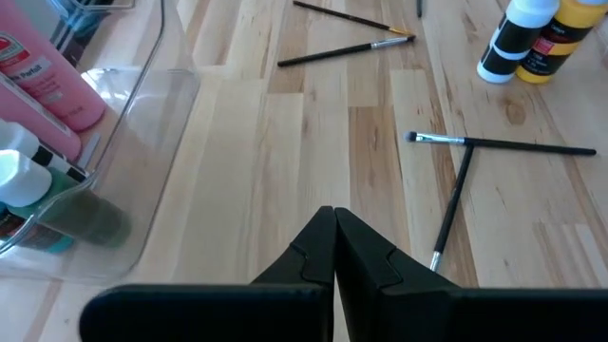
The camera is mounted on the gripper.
Q1. How far into the scene is pixel (548, 229), counting from the camera?
A1. 229 millimetres

Q2. does pixel (180, 165) exceed 600 millimetres in distance from the camera
Return a boolean.
A2. False

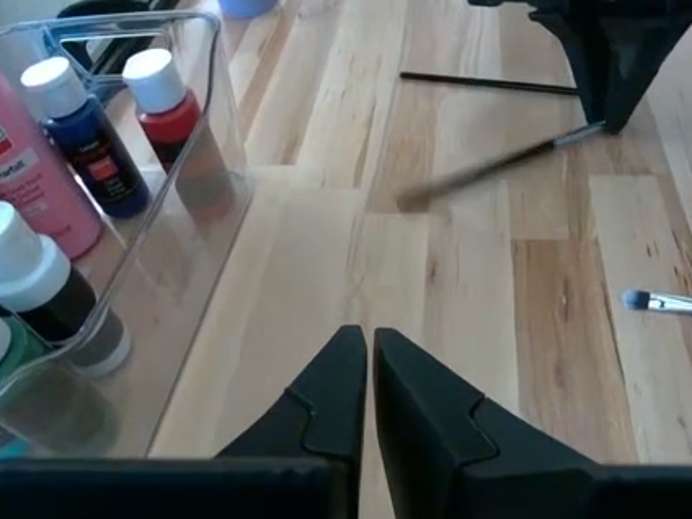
Q3. How far into the scene is pixel (240, 253), counting from the camera?
A3. 310 millimetres

Q4. does pixel (474, 185) exceed 600 millimetres in distance from the camera
Return a boolean.
A4. False

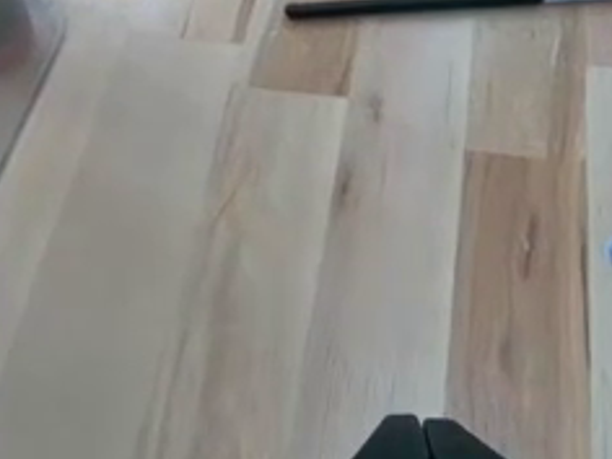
Q5. How far into the scene is pixel (211, 444), counting from the camera?
A5. 242 millimetres

Q6. does pixel (53, 92) exceed 800 millimetres in distance from the camera
Return a boolean.
A6. False

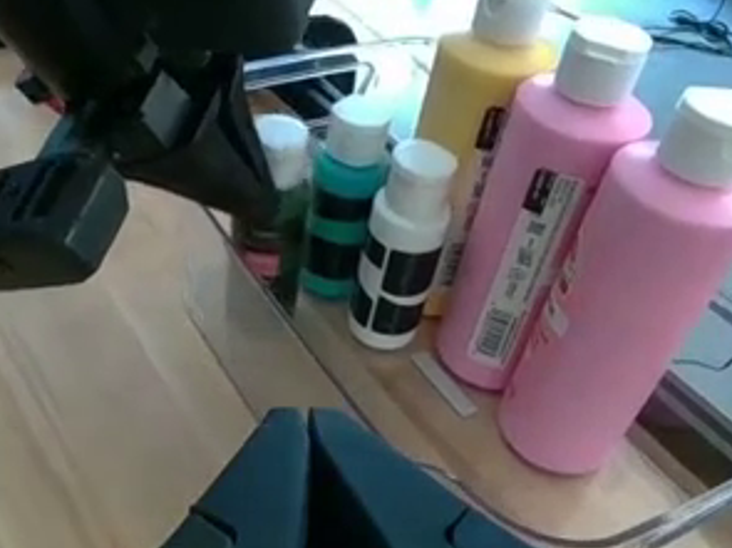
Q7. How far into the scene is pixel (633, 517), counting from the camera?
A7. 348 millimetres

Q8. does pixel (202, 216) exceed 300 millimetres in distance from the camera
Return a boolean.
A8. True

